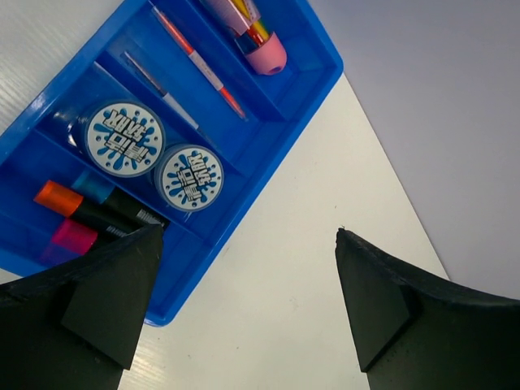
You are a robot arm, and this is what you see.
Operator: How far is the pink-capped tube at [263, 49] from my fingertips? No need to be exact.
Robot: Roughly 11 inches
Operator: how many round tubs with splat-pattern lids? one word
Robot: Two
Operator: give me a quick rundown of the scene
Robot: A blue plastic organiser sits on a pale surface, holding lidded tubs, thin sticks and dark cylinders with coloured caps. A clear tube with a pink end lies near one corner. Black gripper fingers show at the bottom of the view.
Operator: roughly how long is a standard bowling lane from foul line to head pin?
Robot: About 18 m (60 ft)
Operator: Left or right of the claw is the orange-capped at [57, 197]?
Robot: Left
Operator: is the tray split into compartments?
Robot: Yes, it has dividers
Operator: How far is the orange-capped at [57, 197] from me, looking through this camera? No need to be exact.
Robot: Roughly 11 inches
